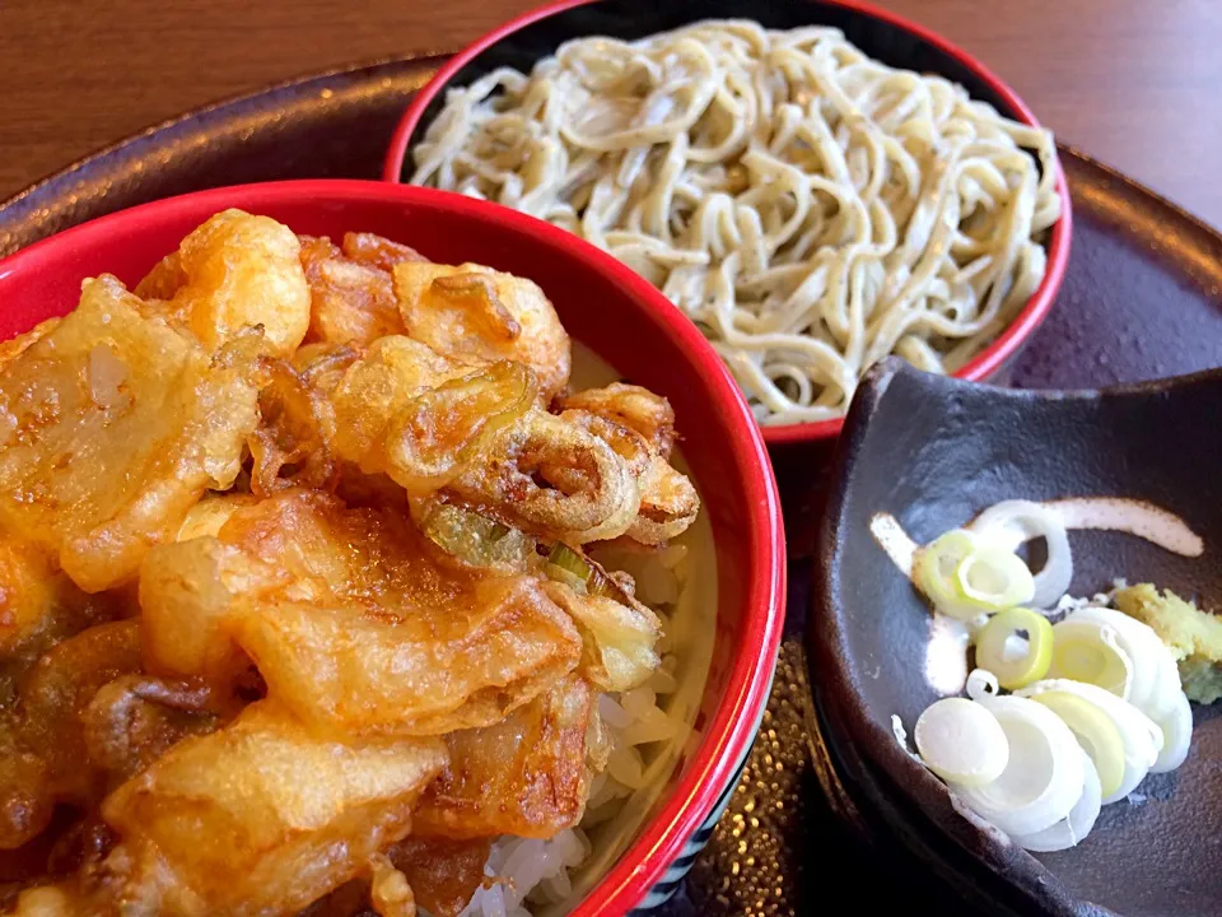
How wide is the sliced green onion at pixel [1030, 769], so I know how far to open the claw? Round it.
2 cm.

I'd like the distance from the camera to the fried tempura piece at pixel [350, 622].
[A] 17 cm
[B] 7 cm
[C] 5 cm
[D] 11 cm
A

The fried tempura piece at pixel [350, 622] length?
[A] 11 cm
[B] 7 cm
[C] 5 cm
C

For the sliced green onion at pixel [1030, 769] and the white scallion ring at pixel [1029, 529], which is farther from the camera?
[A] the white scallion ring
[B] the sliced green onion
A

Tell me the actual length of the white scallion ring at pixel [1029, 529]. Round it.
2 cm.

